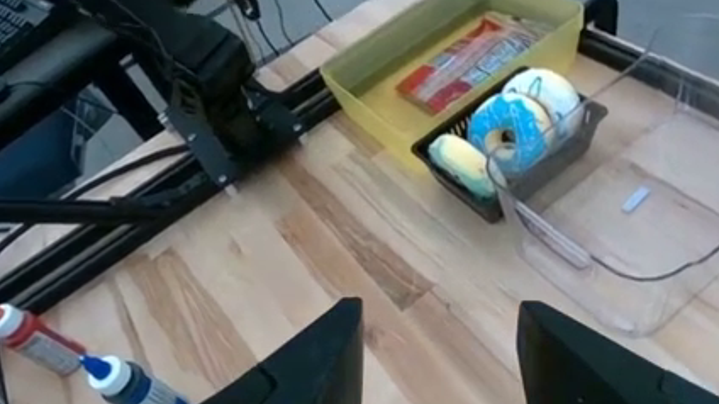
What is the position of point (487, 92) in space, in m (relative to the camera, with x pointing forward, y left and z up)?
(0.566, -0.132, 0.112)

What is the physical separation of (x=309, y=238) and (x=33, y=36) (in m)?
0.652

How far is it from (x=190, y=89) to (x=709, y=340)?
53.6cm

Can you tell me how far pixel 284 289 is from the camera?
1.826 feet

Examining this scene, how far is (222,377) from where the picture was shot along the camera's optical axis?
1.680 ft

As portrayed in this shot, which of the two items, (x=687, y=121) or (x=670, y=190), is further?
(x=687, y=121)

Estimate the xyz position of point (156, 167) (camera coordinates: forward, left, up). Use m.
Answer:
(0.747, 0.266, 0.045)

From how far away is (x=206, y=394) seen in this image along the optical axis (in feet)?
1.659

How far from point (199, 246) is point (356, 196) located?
189mm

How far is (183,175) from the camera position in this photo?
0.700m

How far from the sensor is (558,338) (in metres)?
0.084

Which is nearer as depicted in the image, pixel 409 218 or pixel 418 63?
pixel 409 218

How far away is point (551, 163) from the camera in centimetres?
52.4

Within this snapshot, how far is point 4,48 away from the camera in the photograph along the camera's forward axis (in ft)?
2.994

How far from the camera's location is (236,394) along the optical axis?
0.219ft

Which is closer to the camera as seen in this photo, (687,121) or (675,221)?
(675,221)

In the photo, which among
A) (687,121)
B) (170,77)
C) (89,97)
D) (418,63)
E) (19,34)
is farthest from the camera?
(89,97)

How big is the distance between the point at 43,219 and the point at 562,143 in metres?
0.527

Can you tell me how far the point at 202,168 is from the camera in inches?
27.66

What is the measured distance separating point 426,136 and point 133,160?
435mm

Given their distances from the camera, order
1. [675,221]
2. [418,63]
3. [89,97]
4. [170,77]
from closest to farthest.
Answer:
1. [675,221]
2. [170,77]
3. [418,63]
4. [89,97]

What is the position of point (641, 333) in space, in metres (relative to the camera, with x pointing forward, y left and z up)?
(0.419, -0.224, -0.104)

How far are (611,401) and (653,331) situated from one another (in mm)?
411
